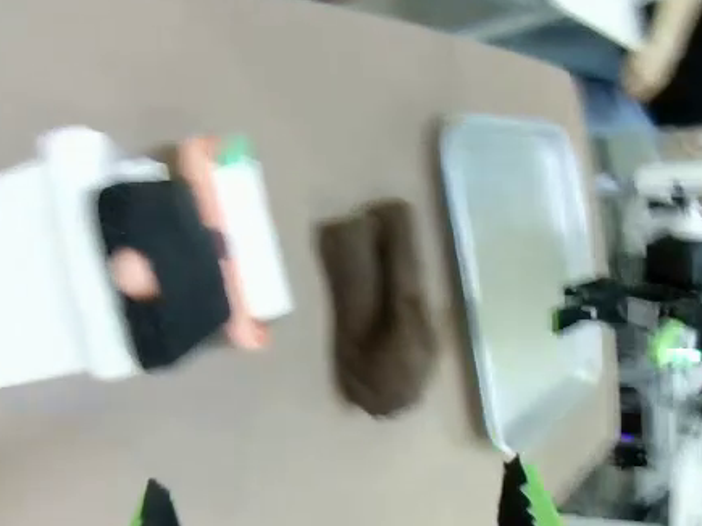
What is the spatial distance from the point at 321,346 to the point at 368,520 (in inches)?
6.24

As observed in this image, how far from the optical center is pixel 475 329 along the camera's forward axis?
56.7cm

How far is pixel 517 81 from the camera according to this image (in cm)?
73.4

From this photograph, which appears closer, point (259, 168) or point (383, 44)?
point (259, 168)

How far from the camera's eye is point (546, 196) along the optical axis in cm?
74.7

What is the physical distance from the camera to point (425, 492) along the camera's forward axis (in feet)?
1.680

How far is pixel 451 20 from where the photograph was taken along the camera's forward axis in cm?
193.2

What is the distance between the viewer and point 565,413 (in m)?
0.690

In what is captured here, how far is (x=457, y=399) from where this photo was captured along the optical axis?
0.561 meters

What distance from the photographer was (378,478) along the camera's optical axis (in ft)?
1.539

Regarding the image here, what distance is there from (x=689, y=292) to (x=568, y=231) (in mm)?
373

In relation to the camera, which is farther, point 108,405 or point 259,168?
point 259,168

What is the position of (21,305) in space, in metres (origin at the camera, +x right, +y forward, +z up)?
(-0.158, 0.249, -0.017)

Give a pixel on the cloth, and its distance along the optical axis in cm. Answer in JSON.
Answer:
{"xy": [380, 307], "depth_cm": 46.1}

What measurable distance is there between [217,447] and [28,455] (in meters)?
0.128

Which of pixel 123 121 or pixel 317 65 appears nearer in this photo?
pixel 123 121

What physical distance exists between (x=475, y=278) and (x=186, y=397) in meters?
0.348

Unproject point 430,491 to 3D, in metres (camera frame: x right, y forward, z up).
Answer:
(0.077, 0.517, -0.214)
